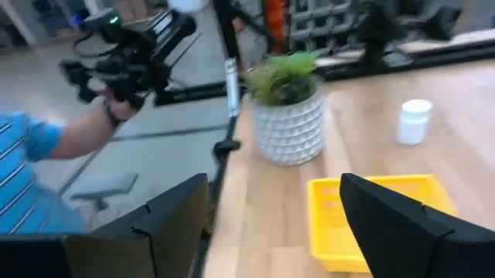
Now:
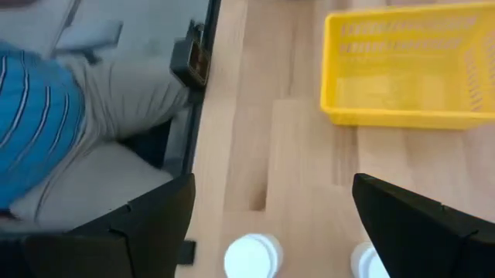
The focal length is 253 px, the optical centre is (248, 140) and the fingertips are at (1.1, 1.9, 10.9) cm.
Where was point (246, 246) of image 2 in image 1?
out of view
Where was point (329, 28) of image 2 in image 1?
[313, 189]
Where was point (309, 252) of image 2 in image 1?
out of view
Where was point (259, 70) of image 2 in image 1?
[259, 222]
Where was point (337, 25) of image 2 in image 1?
[319, 187]
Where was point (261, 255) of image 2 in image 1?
out of view
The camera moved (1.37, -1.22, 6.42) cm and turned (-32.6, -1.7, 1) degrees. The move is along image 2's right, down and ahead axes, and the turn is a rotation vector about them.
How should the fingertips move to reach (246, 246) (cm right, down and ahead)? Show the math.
In image 1: out of view, so can't triangulate
Depth ≈ 18.6 cm
Right of the camera = (x − centre x) × depth / focal length = (246 − 248) × 18.6 / 253 = -0.1 cm
Down from the camera = (y − centre y) × depth / focal length = (246 − 140) × 18.6 / 253 = 7.8 cm
Offset = (right, down, depth) − fingertips = (-0.1, 7.8, 18.6) − (1.1, 1.9, 10.9) = (-1.2, 5.9, 7.7) cm
Between the fingers? no
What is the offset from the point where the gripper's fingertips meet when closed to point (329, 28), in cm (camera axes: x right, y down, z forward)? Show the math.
In image 1: (313, 189)
Lens distortion: small, but the point shifts too little to triangulate reliably
Depth ≈ 25.7 cm
Right of the camera = (x − centre x) × depth / focal length = (329 − 248) × 25.7 / 253 = 8.2 cm
Down from the camera = (y − centre y) × depth / focal length = (28 − 140) × 25.7 / 253 = -11.4 cm
Offset = (right, down, depth) − fingertips = (8.2, -11.4, 25.7) − (1.1, 1.9, 10.9) = (7.1, -13.3, 14.8) cm
Between the fingers? no
